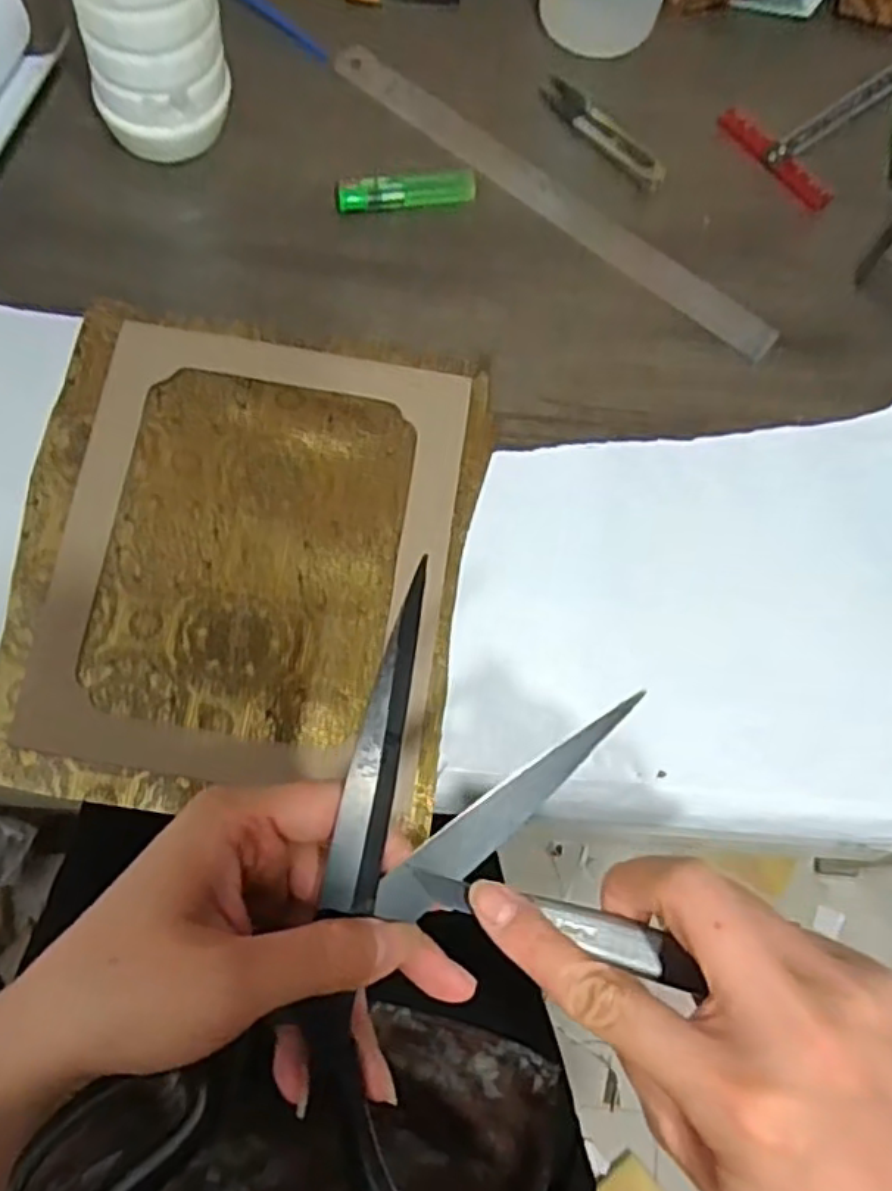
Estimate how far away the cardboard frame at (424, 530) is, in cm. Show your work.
Edges: (279, 344), (204, 784)
Actual size ≈ 23.7 cm
Size in pixels = √((279 - 204)² + (784 - 344)²) = 446 px
Focal length ≈ 830 px
Distance = focal length · actual size / size in pixels = 830 · 23.7 / 446 = 44.1 cm
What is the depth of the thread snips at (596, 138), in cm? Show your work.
Edges: (545, 84), (661, 182)
Actual size ≈ 9.4 cm
Size in pixels = √((661 - 545)² + (182 - 84)²) = 152 px
Distance = focal length · actual size / size in pixels = 830 · 9.4 / 152 = 51.3 cm
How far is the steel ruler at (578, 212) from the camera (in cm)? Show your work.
Edges: (335, 56), (768, 349)
Actual size ≈ 31.9 cm
Size in pixels = √((768 - 335)² + (349 - 56)²) = 523 px
Distance = focal length · actual size / size in pixels = 830 · 31.9 / 523 = 50.6 cm
